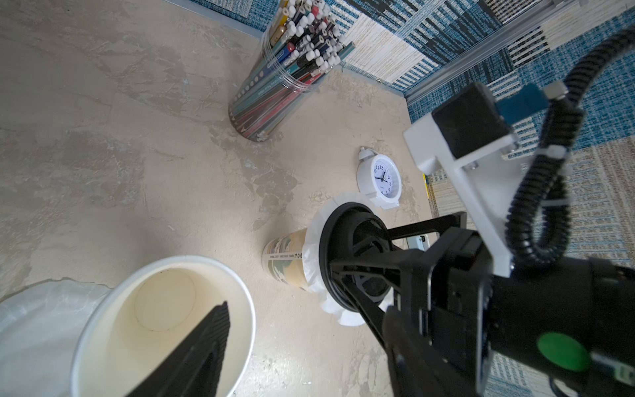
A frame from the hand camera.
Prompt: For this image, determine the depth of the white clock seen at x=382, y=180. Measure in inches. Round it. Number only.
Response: 20

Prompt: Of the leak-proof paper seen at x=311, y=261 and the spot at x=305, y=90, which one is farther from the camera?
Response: spot at x=305, y=90

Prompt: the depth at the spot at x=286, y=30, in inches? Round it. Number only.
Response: 8

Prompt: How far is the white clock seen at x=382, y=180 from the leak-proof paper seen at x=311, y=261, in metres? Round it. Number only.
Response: 0.36

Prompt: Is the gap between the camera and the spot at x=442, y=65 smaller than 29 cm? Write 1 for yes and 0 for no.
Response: 0

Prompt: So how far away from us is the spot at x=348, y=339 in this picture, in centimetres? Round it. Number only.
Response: 38

